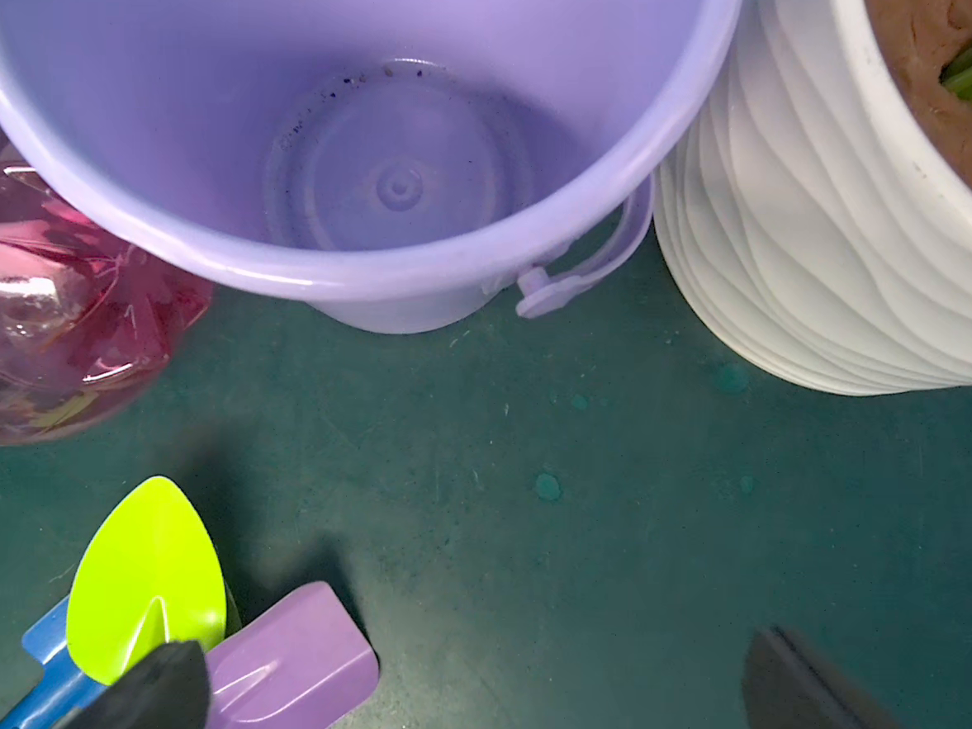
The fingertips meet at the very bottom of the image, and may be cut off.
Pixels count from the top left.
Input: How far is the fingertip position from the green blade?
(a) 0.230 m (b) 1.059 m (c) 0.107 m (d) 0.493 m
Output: (a)
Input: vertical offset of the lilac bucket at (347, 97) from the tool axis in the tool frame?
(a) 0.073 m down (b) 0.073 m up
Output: (b)
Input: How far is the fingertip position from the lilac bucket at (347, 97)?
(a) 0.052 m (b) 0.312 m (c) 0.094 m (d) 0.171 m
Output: (b)
